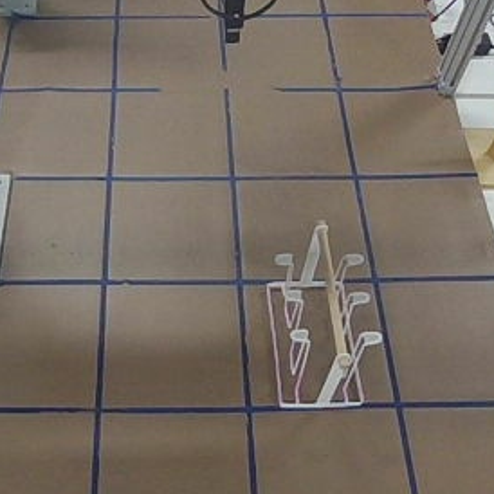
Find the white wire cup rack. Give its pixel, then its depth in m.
(318, 348), 1.110 m
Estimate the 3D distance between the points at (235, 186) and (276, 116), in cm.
21.4
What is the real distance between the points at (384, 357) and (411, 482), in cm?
20.9
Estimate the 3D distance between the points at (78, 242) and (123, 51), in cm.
52.9
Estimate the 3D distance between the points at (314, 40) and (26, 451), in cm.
110.5
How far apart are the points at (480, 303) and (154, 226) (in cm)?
59.6
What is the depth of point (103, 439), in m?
1.035
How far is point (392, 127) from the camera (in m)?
1.358
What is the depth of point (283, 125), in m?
1.369
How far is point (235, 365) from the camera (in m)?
1.100
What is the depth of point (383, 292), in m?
1.167
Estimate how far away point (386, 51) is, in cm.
147.4
